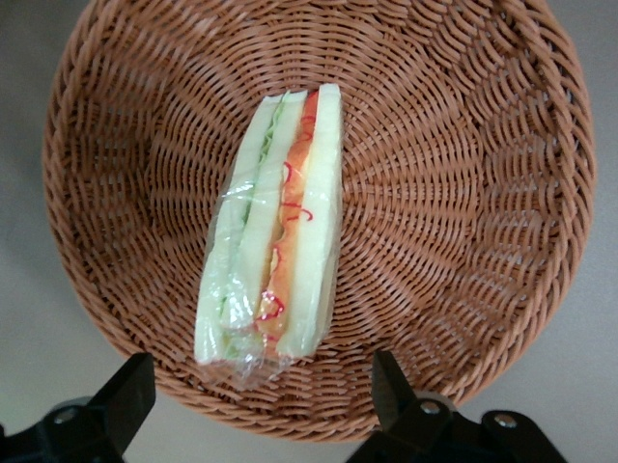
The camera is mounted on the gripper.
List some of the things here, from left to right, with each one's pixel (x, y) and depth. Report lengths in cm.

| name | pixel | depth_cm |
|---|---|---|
| wrapped sandwich | [266, 289] | 15.0 |
| brown wicker basket | [469, 173] | 23.0 |

